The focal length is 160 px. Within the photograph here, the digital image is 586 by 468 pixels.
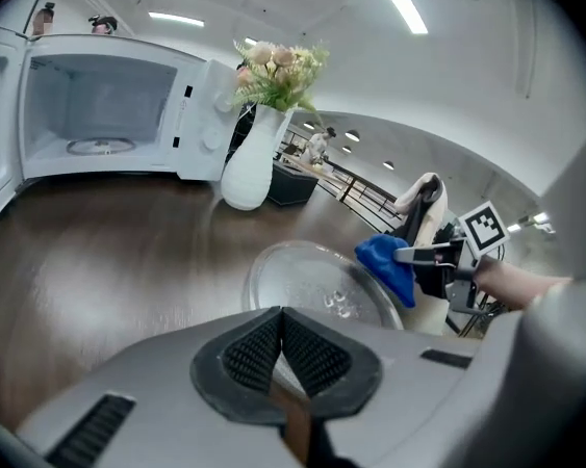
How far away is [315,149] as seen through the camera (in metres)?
2.973

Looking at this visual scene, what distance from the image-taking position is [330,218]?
535mm

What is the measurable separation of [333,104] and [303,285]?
4.697 m

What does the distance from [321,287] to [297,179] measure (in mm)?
283

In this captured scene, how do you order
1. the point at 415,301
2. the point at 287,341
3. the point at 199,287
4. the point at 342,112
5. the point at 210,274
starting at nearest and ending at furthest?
the point at 287,341 → the point at 199,287 → the point at 210,274 → the point at 415,301 → the point at 342,112

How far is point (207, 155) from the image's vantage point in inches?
11.04

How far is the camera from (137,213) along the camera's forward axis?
17.0 centimetres

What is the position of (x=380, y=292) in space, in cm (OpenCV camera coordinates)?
(16.3, 10.9, 26.6)

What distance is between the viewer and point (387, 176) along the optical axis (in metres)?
3.933

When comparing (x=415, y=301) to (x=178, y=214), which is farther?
(x=415, y=301)

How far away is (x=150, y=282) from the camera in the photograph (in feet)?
0.390

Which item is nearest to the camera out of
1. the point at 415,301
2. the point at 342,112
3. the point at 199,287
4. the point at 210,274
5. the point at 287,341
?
the point at 287,341

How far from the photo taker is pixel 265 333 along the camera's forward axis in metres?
0.086

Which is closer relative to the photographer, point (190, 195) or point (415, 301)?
point (190, 195)

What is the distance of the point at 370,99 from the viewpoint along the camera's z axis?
8.234ft

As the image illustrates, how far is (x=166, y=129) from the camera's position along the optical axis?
21.2 cm

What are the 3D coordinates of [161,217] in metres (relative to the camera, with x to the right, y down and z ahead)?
(-0.197, -0.023, 0.190)

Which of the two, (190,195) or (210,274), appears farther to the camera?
(190,195)

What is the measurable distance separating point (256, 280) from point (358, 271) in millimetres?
214

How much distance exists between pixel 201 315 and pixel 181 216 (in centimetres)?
16.6

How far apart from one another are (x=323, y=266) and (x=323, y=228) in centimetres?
18.0

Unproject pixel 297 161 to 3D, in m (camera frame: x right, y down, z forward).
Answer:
(0.081, -1.202, 2.461)

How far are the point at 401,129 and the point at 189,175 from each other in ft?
11.884
